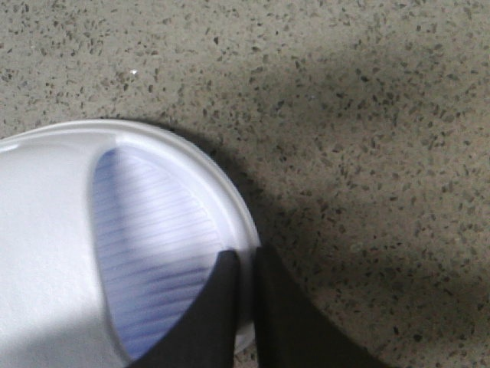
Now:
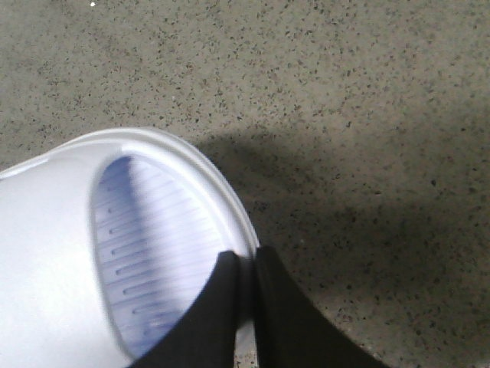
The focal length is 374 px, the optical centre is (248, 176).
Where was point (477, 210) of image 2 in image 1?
[258, 74]
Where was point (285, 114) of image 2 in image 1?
out of view
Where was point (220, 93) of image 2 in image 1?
out of view
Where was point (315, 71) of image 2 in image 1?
out of view
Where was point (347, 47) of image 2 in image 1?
out of view
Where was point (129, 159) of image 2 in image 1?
moved
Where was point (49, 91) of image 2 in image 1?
out of view
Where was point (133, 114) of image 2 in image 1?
out of view
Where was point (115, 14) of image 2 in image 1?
out of view
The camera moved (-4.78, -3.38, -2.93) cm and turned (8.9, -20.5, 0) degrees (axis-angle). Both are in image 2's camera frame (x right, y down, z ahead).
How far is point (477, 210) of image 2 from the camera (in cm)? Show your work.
In image 1: (258, 74)
Lens distortion: small
Corrected for the turn = (258, 74) rotated by (-8.9, 20.5, 0) degrees = (397, 130)
Parallax in x = 397 − 477 = -80 px
Pixels from centre = 397 − 248 = 149 px
Depth = (focal length × move right − pixels from centre × move ahead) ÷ parallax = (374 × (-4.78) − 149 × (-2.93)) ÷ (-80) = (-1787.72 − (-436.57)) ÷ (-80) = -1351.15 ÷ (-80) = 16.9 cm
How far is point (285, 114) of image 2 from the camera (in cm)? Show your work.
In image 1: out of view, so can't triangulate
Estimated depth ≈ 23.0 cm
